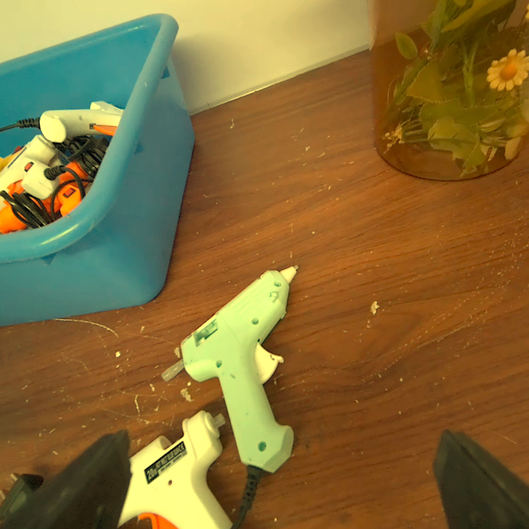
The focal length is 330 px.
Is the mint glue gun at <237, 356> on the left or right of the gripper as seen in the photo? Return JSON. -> {"estimate": "left"}
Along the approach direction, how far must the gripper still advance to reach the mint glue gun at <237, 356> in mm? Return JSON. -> {"estimate_mm": 126}
